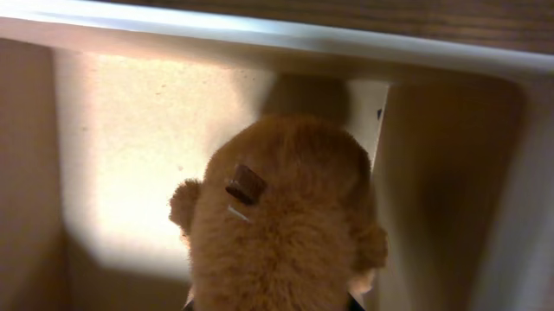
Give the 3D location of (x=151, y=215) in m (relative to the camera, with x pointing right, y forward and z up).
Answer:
(-0.073, 0.168, -0.037)

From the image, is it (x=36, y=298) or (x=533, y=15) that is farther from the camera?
(x=36, y=298)

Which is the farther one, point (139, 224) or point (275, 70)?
point (139, 224)

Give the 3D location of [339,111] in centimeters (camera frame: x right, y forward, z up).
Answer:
(3.4, 14.8, 2.3)

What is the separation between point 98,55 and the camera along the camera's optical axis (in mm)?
148

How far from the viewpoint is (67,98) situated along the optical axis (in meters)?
0.155

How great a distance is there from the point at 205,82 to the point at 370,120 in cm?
8.9

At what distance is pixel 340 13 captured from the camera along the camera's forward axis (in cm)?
13.9

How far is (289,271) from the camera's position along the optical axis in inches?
2.65

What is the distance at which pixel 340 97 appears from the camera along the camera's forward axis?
14.6 centimetres

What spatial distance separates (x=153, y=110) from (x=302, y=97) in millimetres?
82

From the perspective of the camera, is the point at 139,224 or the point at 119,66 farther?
the point at 139,224

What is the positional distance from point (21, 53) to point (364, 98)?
0.558 feet

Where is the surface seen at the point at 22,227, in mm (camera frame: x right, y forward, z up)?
(-132, 146, -38)

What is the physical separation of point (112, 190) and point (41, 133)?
47mm

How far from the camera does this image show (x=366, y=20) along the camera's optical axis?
0.139m

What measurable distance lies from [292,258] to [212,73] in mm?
110

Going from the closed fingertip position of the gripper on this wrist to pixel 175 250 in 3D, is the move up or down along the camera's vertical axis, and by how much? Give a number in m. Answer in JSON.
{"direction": "down", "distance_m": 0.024}

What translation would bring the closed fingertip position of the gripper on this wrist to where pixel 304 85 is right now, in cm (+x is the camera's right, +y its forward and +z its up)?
(1.6, 5.1, 7.0)

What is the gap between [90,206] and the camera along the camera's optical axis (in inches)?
6.64

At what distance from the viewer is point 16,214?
0.141 meters

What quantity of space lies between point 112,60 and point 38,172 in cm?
7.3

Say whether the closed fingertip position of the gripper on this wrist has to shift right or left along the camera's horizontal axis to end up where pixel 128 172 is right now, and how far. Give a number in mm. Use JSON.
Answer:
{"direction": "left", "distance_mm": 85}

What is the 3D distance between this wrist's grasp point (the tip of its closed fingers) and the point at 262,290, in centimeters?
3.0

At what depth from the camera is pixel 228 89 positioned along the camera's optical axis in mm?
149
